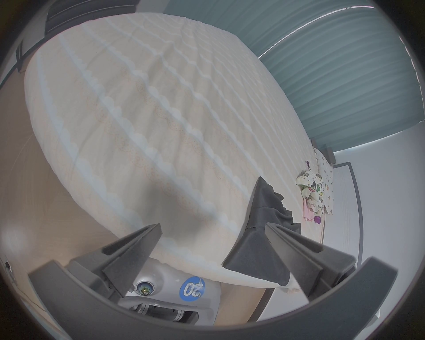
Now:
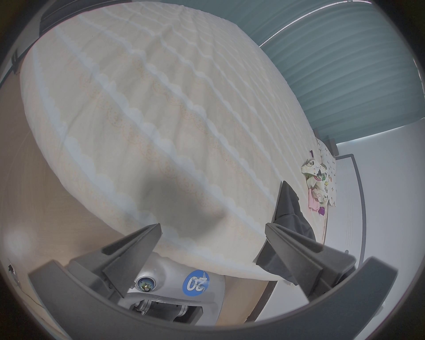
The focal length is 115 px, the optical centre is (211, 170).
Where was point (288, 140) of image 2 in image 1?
[283, 154]
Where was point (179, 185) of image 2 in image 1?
[178, 203]
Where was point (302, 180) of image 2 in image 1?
[297, 191]
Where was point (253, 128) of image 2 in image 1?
[247, 146]
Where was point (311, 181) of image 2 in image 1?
[306, 192]
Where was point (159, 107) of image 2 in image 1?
[161, 132]
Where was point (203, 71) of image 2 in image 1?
[201, 93]
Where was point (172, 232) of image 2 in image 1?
[172, 242]
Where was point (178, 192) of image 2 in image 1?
[177, 209]
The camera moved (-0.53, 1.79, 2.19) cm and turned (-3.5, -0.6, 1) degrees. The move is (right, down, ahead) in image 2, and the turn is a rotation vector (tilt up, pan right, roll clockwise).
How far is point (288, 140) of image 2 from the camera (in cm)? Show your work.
Match in image 1: (283, 154)
Lens distortion: too large to triangulate
Depth ≈ 37.2 cm
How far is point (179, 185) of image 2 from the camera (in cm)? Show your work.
Match in image 1: (178, 203)
Lens distortion: small
Without the rotation = (178, 203) rotated by (3.5, 0.6, -1) degrees = (180, 196)
Disparity in y = 196 − 185 = 11 px
Pixels from centre = 196 − 170 = 26 px
Depth = (focal length × move down − pixels from centre × move ahead) / disparity = (115 × 1.79 − 26 × 2.19) / 11 = (205.85 − 56.94) / 11 = 148.91 / 11 = 13.5 cm
